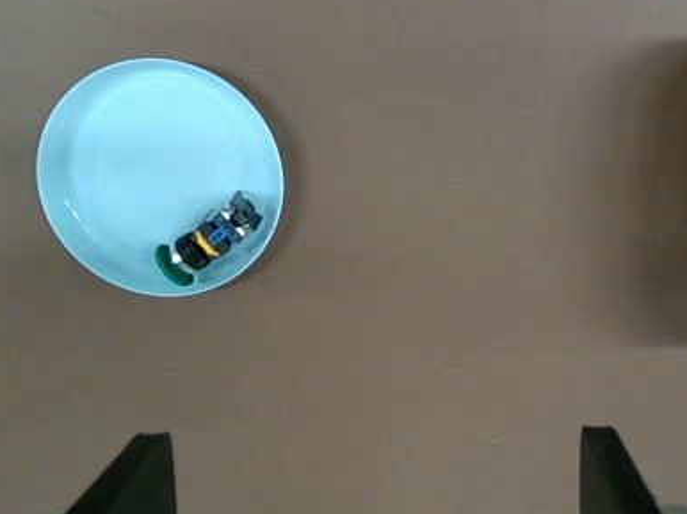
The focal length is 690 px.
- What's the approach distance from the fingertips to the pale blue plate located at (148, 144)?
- 37.4 cm more.
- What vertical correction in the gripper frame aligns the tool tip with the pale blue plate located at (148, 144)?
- Move the gripper 6.0 cm up.
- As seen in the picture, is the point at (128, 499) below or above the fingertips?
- In the picture, the point at (128, 499) is below the fingertips.
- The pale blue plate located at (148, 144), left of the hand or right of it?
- Confirmed: left.
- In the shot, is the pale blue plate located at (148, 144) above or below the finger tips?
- In the shot, the pale blue plate located at (148, 144) is above the finger tips.
